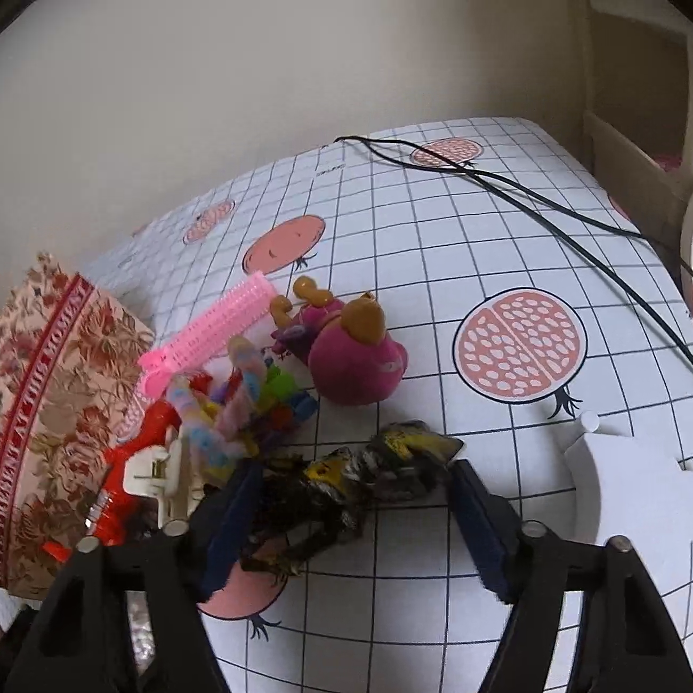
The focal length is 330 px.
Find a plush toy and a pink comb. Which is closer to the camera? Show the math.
Plush toy: pixel (346, 347), depth ≈ 12.2 cm
Pink comb: pixel (246, 301), depth ≈ 18.4 cm
Compare the depths: 12.2 < 18.4
Closer: plush toy
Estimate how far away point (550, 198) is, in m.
0.178
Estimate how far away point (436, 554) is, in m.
0.110
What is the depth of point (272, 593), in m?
0.119
